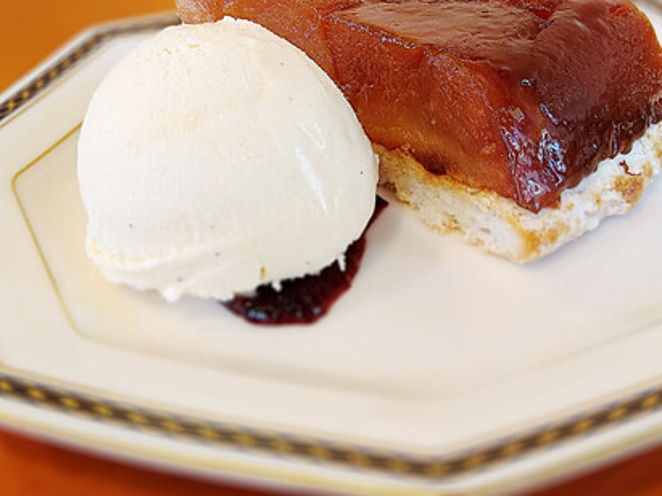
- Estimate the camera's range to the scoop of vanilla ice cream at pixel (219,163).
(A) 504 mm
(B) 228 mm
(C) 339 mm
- (C) 339 mm
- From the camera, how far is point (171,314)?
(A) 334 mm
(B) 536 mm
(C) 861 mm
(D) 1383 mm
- (A) 334 mm
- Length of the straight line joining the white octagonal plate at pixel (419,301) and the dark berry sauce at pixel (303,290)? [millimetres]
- 23 mm
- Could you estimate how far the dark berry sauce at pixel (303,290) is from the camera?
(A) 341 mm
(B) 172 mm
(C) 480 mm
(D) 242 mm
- (A) 341 mm
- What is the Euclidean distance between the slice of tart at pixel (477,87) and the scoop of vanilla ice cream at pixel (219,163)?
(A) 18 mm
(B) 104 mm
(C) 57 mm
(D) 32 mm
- (C) 57 mm
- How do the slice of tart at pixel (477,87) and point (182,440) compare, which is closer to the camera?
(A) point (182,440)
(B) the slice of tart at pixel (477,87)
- (A) point (182,440)
